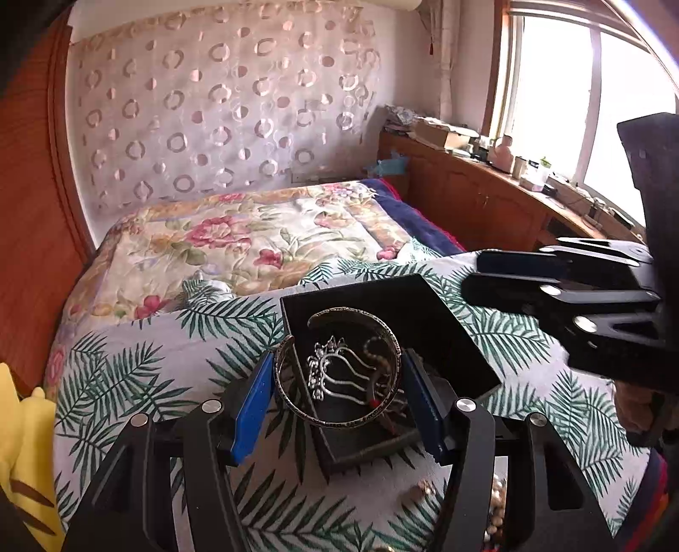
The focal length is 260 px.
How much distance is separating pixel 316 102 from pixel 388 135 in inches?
25.08

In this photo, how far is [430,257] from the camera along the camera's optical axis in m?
0.858

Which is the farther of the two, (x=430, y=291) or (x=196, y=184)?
(x=196, y=184)

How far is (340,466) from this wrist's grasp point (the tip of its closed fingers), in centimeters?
7.2

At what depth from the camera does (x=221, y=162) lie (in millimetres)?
1582

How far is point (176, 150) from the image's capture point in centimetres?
136.5

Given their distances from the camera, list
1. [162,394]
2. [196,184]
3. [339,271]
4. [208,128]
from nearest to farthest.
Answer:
[162,394]
[339,271]
[208,128]
[196,184]

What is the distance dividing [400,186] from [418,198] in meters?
0.153

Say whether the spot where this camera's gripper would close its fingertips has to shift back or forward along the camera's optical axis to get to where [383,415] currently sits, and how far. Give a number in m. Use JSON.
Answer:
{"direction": "forward", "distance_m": 0.054}

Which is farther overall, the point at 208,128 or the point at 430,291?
the point at 208,128

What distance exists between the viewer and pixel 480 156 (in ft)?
4.618

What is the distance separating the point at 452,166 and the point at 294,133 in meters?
1.139

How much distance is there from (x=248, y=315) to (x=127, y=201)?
197.2 cm

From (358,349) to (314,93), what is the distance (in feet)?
6.406

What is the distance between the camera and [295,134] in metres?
1.674

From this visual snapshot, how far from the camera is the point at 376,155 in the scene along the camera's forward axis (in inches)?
79.41

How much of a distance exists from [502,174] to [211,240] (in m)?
1.534

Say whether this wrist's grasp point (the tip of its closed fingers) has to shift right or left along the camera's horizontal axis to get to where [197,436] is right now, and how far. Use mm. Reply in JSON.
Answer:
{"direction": "left", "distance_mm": 40}

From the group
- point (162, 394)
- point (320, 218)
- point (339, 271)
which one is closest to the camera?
point (162, 394)

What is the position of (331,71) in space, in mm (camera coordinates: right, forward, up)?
(-57, 1412, 1580)

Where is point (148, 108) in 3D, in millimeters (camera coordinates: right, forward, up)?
(-1269, 1065, 1202)

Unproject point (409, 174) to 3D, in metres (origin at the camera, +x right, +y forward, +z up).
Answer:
(0.518, 1.738, 0.840)

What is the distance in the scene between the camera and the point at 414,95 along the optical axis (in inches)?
68.21

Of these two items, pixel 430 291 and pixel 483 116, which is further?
pixel 483 116

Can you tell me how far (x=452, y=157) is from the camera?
1.364 m

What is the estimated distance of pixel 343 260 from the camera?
75.6 cm

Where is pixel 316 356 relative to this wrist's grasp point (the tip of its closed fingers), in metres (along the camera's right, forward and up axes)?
(-0.018, 0.075, -0.020)
